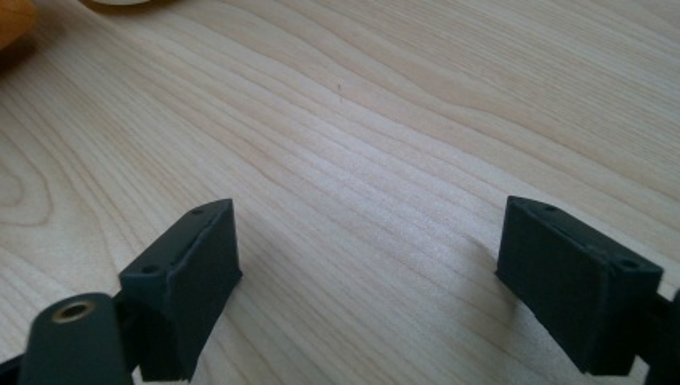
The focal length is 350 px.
Q: What distance is the surface at <401, 257> from the camera at (centimetres)? Format: JSON
A: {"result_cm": 10.4}
Q: Give me the range from the camera to the surface at <456, 294>. Report lengths in centimetres. Format: JSON
A: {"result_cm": 9.9}
Q: I'd like to know which is nearer the camera: the surface at <250, 61> or the surface at <21, 271>. Format: JSON
A: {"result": "surface at <21, 271>"}
Q: dist the surface at <250, 61> to the surface at <80, 42> (centimetres)? Format: JSON
A: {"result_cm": 7.7}
Q: From where this photo was taken, how far away is the surface at <363, 204> (centimetres)? Format: JSON
A: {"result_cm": 11.3}
Q: What is the Euclidean distance between the surface at <21, 271> and the surface at <456, 294> (centimetres)? Format: JSON
A: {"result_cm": 12.7}
Q: What depth would a depth sensor at the camera report for the surface at <80, 42> (centimetres)? Format: JSON
A: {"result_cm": 15.2}
